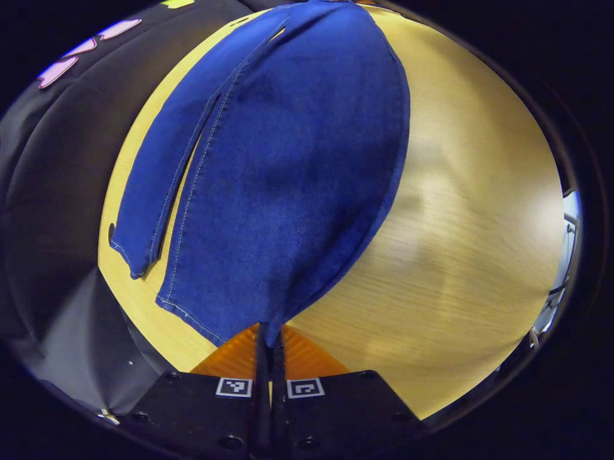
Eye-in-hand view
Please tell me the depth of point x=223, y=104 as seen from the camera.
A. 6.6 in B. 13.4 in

A

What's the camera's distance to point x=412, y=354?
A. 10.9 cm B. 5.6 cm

A

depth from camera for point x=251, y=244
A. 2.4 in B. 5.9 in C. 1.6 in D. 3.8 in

B

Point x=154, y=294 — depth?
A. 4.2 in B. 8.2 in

B

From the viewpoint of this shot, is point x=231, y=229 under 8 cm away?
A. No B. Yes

A

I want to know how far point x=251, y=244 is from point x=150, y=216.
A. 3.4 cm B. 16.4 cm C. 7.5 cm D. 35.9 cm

B

